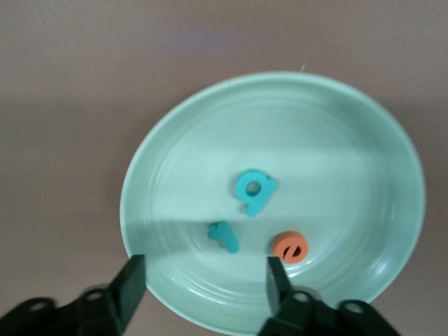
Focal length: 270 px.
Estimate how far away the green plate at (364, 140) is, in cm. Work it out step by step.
Real size ≈ 19.2 cm
Opposite edges: (124, 241), (417, 157)
Size in the image = √((417 - 124)² + (241 - 157)²) = 305 px
Distance from the camera = focal length × real size / size in the image = 270 × 19.2 / 305 = 17.0 cm
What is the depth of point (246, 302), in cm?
22.3
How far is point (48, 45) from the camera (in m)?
0.165
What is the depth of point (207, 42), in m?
0.164
